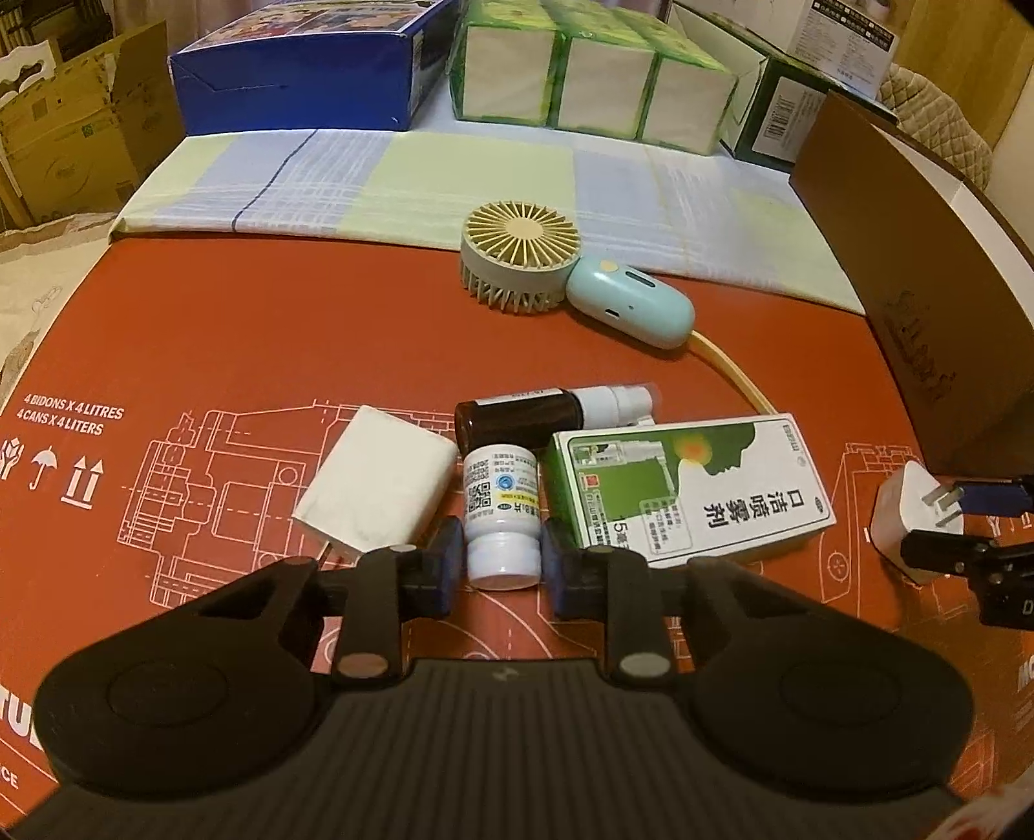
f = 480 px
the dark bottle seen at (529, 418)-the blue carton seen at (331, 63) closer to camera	dark bottle
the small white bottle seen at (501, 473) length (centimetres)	5.0
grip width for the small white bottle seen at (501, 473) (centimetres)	2.4
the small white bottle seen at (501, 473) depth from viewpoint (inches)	6.3
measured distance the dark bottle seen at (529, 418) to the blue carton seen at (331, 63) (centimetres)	33.4
